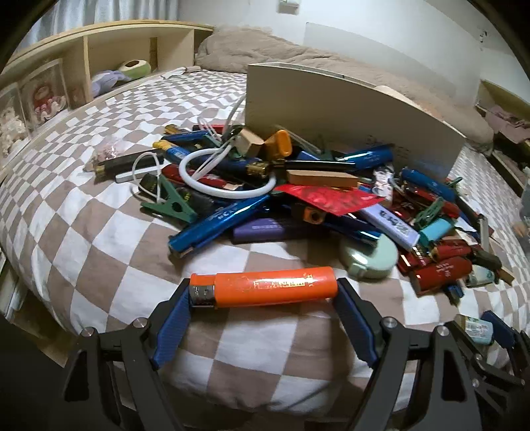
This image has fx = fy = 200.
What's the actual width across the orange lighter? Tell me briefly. That'd be about 1.8 cm.
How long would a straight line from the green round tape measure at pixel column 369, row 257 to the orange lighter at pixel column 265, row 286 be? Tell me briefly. ~8.0 cm
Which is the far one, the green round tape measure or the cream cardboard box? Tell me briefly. That's the cream cardboard box.
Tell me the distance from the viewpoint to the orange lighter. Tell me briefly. Somewhere near 10.3 cm.
